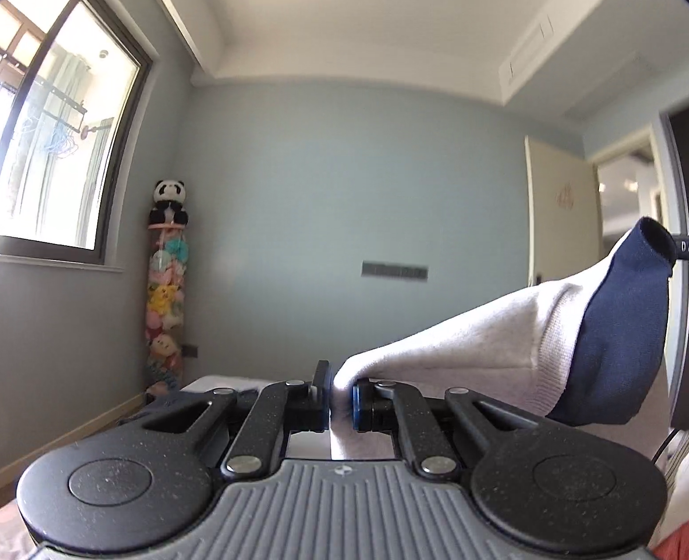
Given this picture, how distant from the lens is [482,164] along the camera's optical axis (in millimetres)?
2081

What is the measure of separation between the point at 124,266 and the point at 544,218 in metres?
2.704

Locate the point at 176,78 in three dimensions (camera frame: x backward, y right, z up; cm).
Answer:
(-179.1, -117.6, 142.8)

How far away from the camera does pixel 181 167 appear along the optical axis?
80.24 inches

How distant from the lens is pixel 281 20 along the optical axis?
1795 mm

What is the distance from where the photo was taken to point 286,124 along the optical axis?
207.0cm

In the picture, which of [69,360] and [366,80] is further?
[366,80]

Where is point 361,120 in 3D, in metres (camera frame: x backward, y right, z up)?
(-2.083, 0.116, 1.098)

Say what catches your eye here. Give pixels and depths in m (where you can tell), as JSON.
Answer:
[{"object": "window", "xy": [51, 126]}, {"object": "white-and-navy garment", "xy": [496, 349], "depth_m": 0.141}]

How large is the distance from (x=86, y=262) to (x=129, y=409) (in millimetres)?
943

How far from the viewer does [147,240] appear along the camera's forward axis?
1.847m

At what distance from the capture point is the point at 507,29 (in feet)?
5.274

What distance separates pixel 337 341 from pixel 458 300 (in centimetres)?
81.4

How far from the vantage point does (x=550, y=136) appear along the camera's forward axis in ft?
6.986

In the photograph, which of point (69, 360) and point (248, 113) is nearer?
point (69, 360)

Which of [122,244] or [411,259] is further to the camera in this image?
[411,259]

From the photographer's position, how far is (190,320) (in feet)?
6.616

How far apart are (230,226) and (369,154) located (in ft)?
3.376
